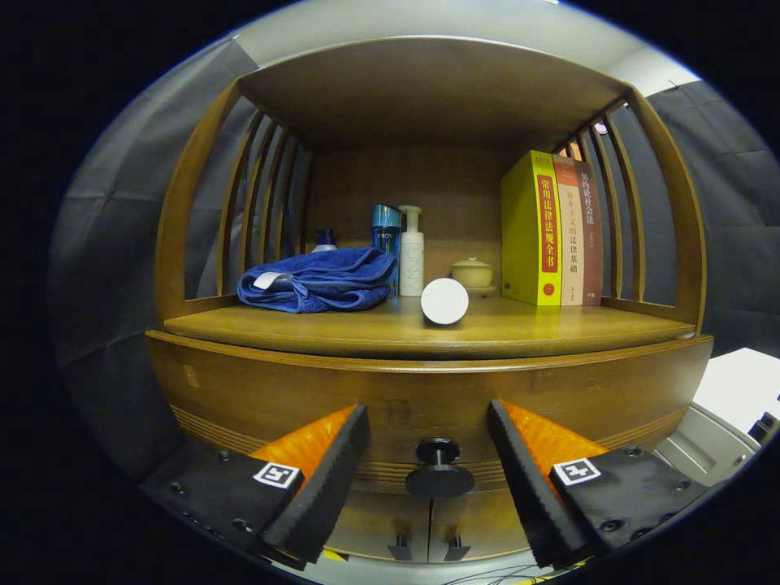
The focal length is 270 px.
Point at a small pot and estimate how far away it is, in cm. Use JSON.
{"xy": [472, 270], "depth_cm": 43.7}
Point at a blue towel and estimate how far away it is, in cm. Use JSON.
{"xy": [338, 279], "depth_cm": 27.8}
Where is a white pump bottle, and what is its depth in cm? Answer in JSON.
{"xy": [410, 257], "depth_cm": 47.2}
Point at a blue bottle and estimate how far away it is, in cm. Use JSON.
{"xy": [385, 214], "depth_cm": 43.9}
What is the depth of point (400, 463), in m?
0.145
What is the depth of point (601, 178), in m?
0.350
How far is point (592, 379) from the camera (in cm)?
14.7
